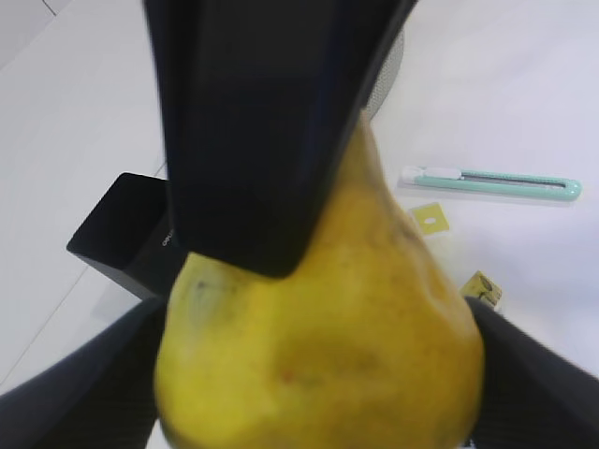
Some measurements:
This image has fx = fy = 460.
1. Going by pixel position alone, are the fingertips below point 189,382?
no
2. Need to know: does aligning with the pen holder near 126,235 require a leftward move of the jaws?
yes
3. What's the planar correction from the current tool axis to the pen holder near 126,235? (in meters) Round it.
0.13 m left; 0.06 m down
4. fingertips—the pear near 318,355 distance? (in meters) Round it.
0.05 m
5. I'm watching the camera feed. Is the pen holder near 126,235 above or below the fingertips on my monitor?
above
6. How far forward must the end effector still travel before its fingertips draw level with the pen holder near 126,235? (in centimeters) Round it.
20 cm
